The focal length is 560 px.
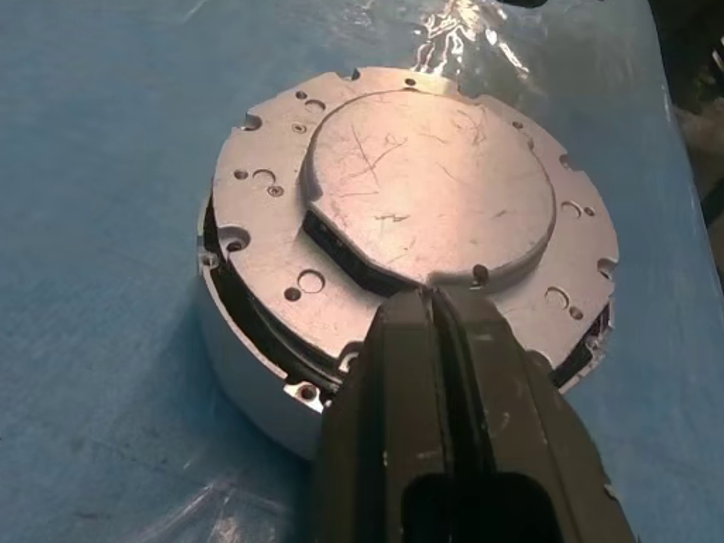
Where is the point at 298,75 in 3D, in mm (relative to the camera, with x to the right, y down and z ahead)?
(-26, -80, 224)

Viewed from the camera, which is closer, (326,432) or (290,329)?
(326,432)

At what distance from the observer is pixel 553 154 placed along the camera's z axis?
139mm

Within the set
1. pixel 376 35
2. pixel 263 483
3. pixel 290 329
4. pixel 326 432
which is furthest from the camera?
pixel 376 35

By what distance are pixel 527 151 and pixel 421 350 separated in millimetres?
71

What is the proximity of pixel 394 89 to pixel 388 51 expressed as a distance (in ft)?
0.422

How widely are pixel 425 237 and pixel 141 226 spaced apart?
8.9cm

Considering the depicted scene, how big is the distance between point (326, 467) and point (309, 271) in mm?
46

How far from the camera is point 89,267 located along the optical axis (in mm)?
143

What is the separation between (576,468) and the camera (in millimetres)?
61

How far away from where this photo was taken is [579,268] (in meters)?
0.119

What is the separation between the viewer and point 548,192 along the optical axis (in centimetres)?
12.1

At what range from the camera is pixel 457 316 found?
87mm

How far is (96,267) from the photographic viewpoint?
14.3 cm

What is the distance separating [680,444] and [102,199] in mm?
174

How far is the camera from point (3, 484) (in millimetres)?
107

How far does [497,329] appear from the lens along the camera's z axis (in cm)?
8.1

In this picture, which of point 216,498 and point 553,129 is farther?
point 553,129

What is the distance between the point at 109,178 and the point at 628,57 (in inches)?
11.35

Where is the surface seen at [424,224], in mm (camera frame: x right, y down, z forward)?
(12, -9, 108)

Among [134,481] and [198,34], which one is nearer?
[134,481]

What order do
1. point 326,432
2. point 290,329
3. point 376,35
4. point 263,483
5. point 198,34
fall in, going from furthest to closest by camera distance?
point 376,35 → point 198,34 → point 263,483 → point 290,329 → point 326,432

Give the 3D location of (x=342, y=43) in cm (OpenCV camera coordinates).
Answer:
(-0.9, -10.5, 25.0)
